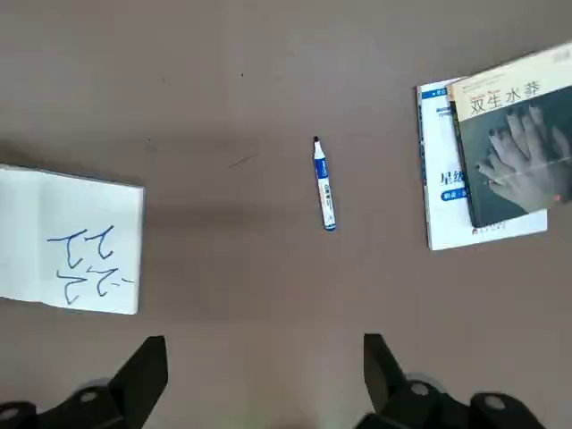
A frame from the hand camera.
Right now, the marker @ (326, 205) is 0.351 meters from the gripper tips.
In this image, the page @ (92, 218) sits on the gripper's left.
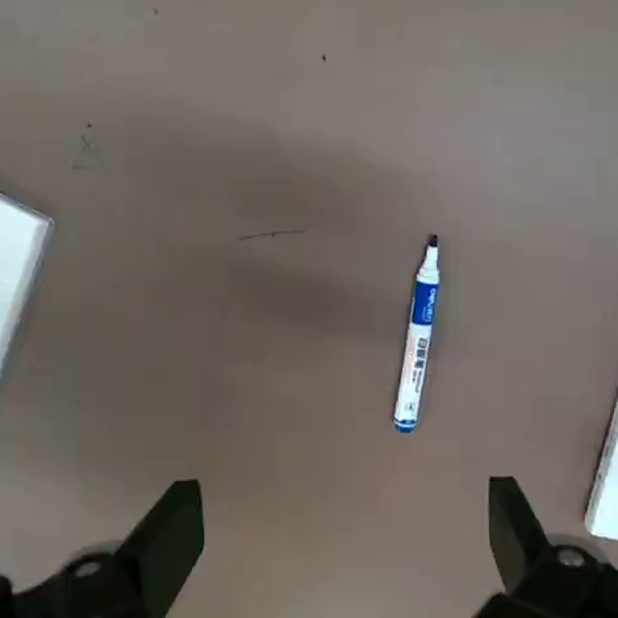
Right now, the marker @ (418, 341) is 0.185 meters from the gripper tips.
